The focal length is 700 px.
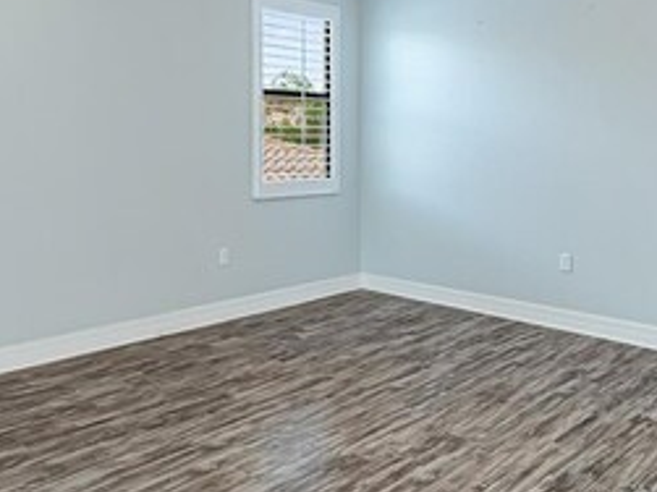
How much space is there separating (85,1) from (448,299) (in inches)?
136

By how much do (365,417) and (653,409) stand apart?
56.1 inches

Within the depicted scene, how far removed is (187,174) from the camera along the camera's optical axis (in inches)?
192

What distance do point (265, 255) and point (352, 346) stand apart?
1199 mm

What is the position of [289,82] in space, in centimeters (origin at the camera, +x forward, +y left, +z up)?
(549, 31, 133)

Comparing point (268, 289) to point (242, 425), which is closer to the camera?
point (242, 425)

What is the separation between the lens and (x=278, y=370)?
4166mm

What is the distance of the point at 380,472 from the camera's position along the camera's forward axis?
9.76 feet

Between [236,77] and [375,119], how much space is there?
1421mm

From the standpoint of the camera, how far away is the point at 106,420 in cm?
348

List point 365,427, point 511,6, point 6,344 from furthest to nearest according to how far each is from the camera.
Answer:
point 511,6, point 6,344, point 365,427

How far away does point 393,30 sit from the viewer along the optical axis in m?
5.74

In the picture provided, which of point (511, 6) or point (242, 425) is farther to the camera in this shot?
point (511, 6)

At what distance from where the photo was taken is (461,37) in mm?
5267

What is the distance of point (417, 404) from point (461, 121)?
2.51m

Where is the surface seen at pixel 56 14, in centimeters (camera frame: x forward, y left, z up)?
(407, 165, 141)

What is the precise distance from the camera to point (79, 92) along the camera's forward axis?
13.9 ft

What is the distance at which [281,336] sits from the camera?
4824 mm

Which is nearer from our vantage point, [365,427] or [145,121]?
[365,427]

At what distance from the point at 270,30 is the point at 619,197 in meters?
2.80

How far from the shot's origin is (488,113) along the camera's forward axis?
17.1 feet

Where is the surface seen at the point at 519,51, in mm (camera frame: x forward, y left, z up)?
(4955, -1394, 1439)

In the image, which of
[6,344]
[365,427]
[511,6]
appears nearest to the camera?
[365,427]
